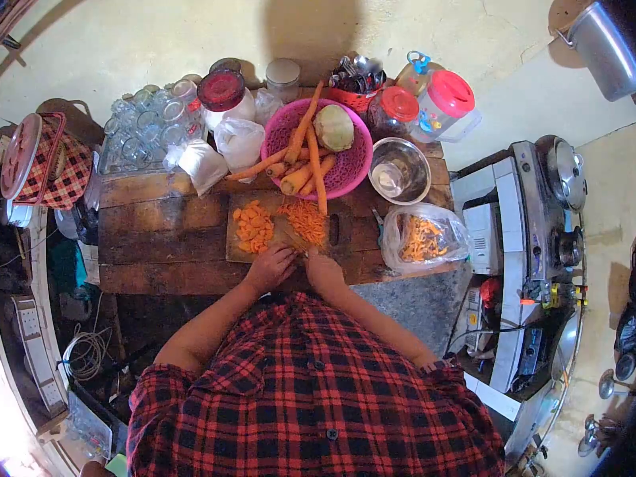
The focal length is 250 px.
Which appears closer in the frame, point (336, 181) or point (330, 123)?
point (330, 123)

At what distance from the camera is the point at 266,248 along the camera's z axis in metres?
0.566

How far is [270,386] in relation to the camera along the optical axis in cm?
19.9

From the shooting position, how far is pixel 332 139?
1.760 ft

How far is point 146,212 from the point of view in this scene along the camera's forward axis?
1.825 feet

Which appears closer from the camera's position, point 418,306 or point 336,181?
point 336,181

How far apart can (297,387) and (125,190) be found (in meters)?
0.720

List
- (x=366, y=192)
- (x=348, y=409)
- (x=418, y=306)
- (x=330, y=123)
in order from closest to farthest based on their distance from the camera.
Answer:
1. (x=348, y=409)
2. (x=330, y=123)
3. (x=366, y=192)
4. (x=418, y=306)

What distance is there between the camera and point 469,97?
1.495 ft

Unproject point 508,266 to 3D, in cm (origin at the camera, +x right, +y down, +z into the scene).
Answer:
(106.1, 16.1, 104.7)

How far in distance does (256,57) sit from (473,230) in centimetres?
167.7

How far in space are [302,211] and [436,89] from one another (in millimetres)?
453

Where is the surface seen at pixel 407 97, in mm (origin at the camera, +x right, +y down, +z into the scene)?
(234, -355, 521)

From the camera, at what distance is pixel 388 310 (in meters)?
1.448

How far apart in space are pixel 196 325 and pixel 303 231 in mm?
318

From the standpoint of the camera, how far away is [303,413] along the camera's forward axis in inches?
6.78

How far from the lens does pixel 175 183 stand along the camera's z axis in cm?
57.4

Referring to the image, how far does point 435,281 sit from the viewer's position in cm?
152.9

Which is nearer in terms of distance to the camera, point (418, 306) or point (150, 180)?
point (150, 180)

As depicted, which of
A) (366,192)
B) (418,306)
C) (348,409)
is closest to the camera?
(348,409)

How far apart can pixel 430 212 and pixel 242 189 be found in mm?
490

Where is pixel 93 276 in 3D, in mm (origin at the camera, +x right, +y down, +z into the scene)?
(-1346, 242, 997)

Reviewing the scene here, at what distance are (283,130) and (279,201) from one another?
0.194 m
